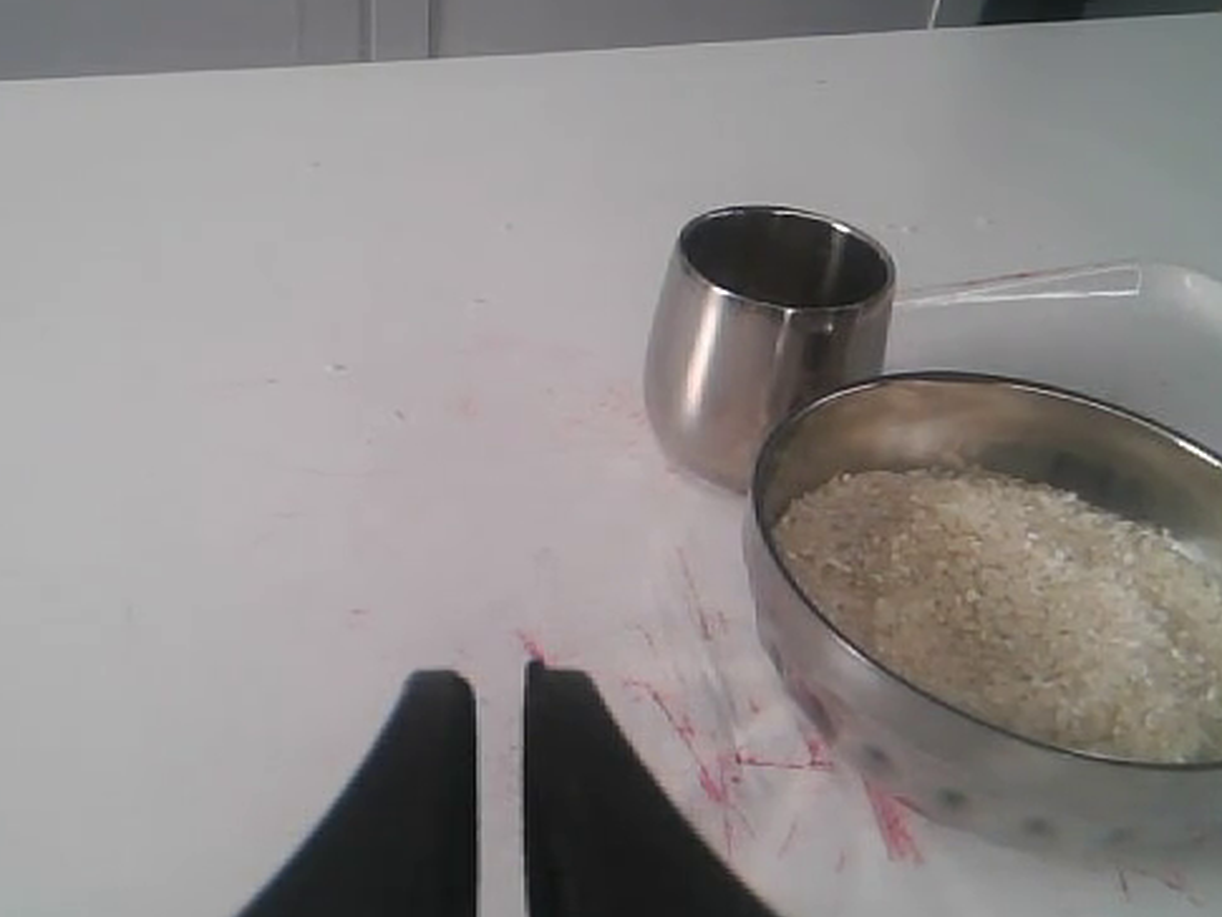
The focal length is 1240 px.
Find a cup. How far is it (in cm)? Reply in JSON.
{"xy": [764, 346], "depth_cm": 42.7}
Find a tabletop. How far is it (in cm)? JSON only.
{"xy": [54, 384], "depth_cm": 50.5}
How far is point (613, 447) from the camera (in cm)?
48.5
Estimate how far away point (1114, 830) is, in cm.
32.0
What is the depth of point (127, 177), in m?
0.651
